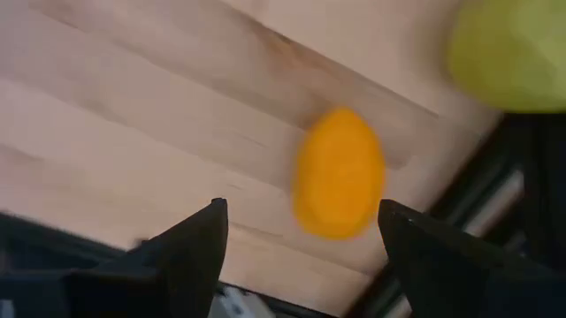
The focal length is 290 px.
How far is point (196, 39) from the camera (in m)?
0.161
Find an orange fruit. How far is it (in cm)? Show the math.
Pixel: (339, 172)
Endpoints: (330, 239), (349, 109)
Apparent span = √((349 − 330)² + (239 − 109)²) = 131 px
Physical span ≈ 7.5 cm
Depth = focal length × physical span ÷ apparent span = 290 × 7.5 ÷ 131 = 16.6 cm
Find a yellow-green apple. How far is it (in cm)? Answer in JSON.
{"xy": [508, 51], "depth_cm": 11.5}
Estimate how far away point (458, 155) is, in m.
0.190
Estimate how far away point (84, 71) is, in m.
0.168
